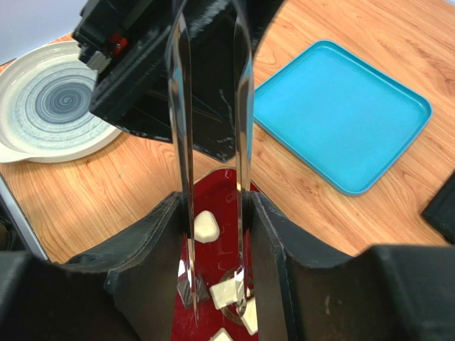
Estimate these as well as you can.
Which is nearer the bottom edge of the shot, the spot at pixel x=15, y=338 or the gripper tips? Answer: The spot at pixel x=15, y=338 is closer to the bottom edge than the gripper tips.
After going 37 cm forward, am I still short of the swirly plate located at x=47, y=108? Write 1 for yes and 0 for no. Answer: 0
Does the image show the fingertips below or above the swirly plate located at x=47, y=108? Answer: The fingertips appear below the swirly plate located at x=47, y=108 in the image.
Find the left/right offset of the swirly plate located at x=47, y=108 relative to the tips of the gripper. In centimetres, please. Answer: Something like 21.5 cm left.
